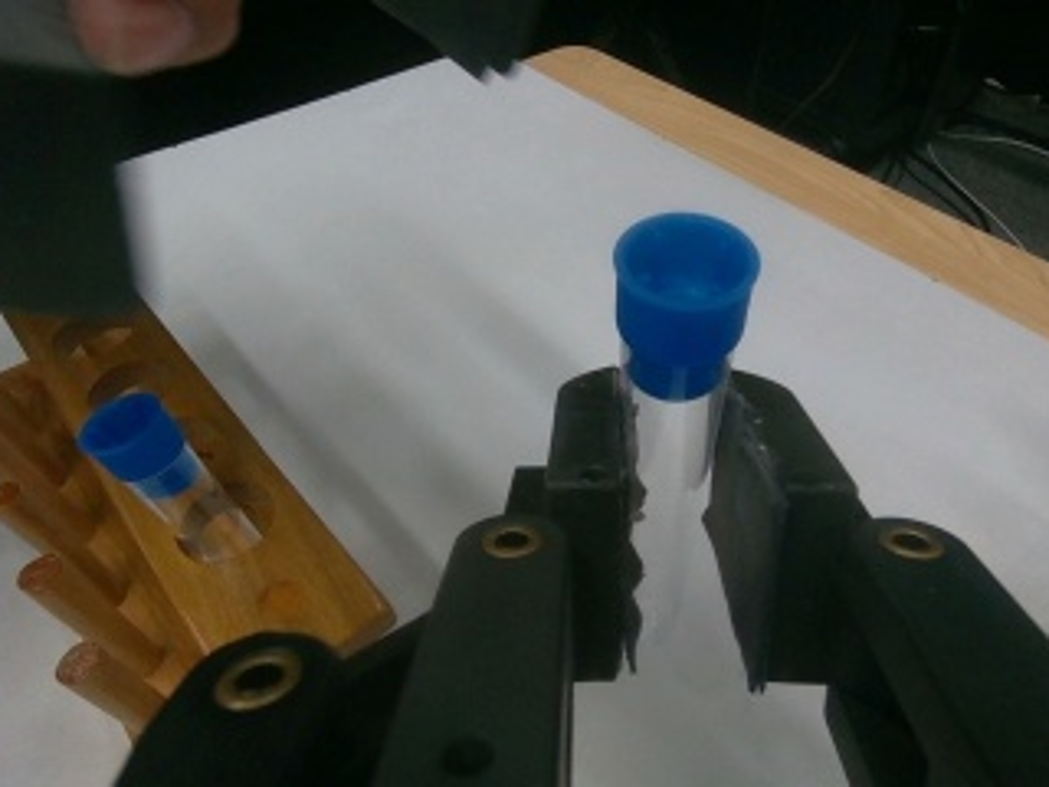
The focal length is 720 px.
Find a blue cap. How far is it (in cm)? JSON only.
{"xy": [683, 254], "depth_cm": 7.1}
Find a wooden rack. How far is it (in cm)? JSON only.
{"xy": [214, 605], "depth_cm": 15.6}
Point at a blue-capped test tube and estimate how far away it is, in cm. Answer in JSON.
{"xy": [129, 434], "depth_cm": 14.1}
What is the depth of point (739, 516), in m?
0.085
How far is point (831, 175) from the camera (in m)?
0.490
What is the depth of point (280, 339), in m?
0.339
